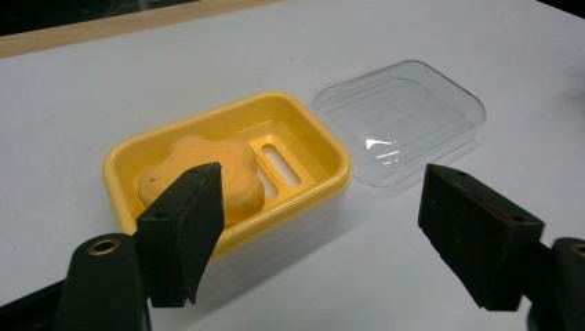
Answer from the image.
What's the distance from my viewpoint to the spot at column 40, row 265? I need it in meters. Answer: The camera is 0.164 m from the spot at column 40, row 265.
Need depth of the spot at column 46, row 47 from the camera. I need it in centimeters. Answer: Depth: 32.3 cm.
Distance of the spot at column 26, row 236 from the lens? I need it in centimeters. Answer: Somewhere near 17.4 cm.
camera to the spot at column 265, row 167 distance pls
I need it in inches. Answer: 8.1 in.
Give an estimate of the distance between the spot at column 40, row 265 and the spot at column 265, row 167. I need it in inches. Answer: It comes to 5.5 in.
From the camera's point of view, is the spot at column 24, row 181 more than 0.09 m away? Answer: yep
